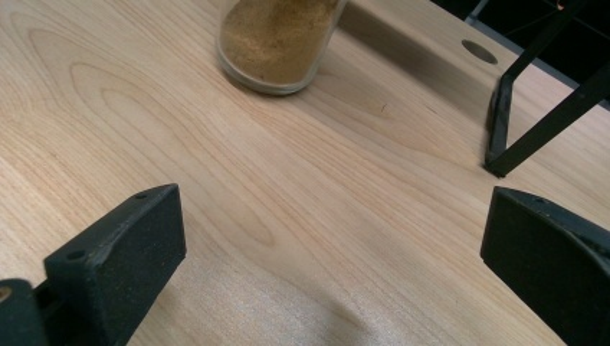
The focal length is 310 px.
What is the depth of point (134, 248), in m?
0.046
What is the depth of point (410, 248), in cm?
9.8
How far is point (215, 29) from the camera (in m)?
0.138
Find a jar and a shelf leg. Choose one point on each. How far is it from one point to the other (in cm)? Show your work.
Jar: pixel (276, 43), depth: about 10.5 cm
Shelf leg: pixel (504, 123), depth: about 17.1 cm
Offset in the image plane: about 12.0 cm
Depth offset = 17.1 - 10.5 = 6.6 cm
Straight-line distance = sqrt(offset in the image plane^2 + depth offset^2) = sqrt(12.0^2 + 6.6^2) = 13.7 cm
